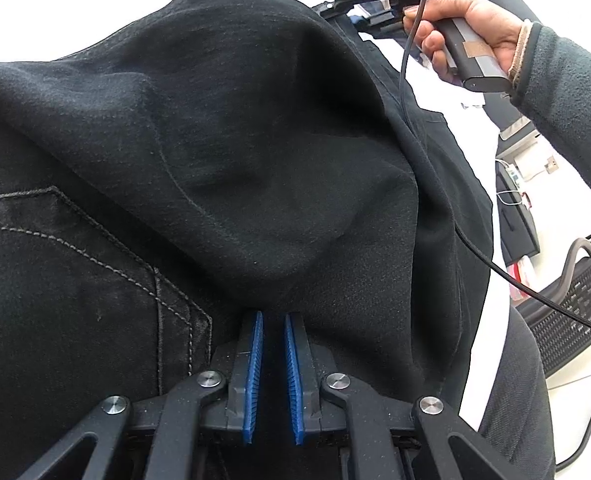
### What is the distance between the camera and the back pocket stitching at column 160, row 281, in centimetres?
9.2 cm.

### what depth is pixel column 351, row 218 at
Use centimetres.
13.1 cm.

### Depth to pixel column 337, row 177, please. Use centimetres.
13.8 cm.

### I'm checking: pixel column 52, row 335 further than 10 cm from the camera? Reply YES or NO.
NO.

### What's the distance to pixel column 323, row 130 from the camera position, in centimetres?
14.8 cm.

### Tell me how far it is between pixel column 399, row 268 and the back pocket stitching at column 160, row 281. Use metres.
0.094 m.

